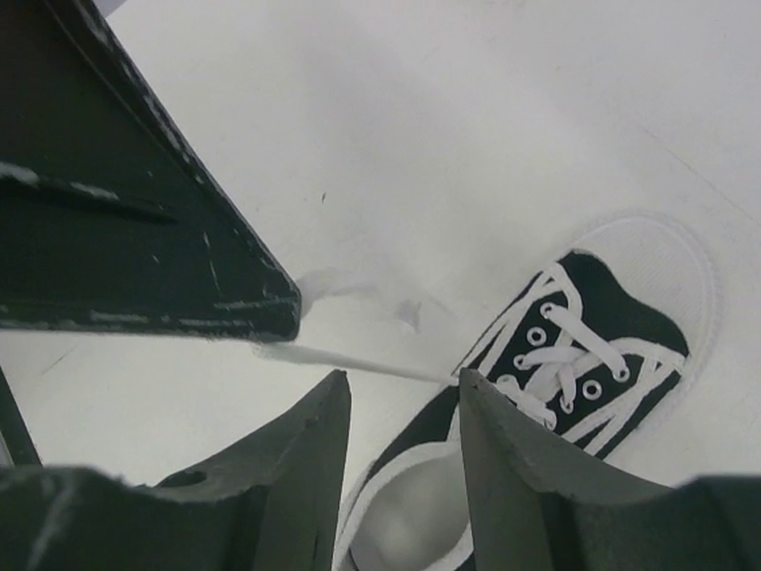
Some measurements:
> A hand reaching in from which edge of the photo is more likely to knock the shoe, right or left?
Right
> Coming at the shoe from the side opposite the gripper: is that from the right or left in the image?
Right
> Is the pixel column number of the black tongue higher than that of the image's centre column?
Yes
